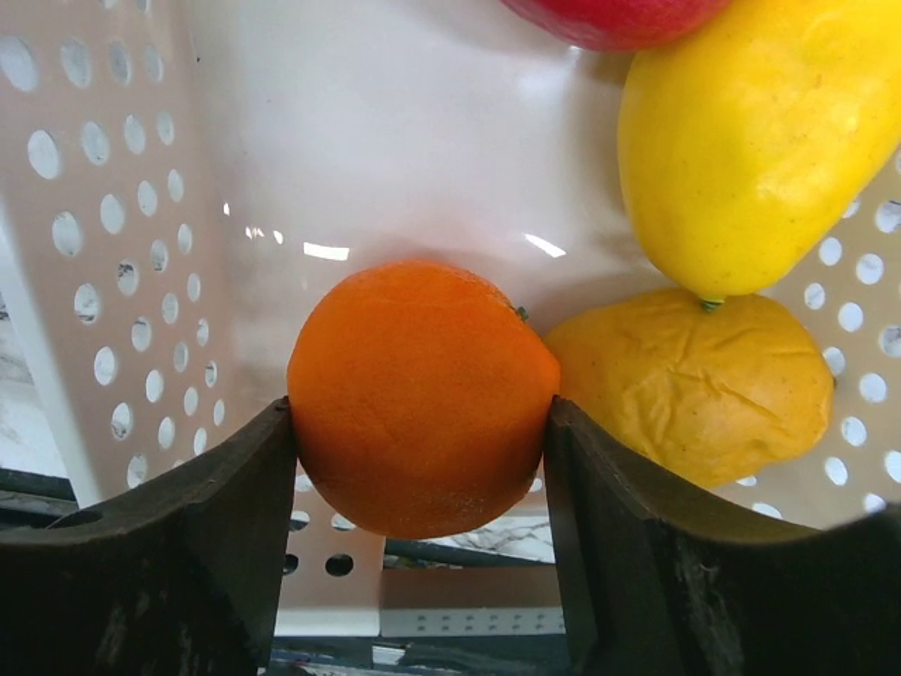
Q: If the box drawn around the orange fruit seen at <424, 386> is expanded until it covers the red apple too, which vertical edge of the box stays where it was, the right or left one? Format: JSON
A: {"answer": "left"}
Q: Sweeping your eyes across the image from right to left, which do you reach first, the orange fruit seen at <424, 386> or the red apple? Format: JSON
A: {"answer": "the red apple"}
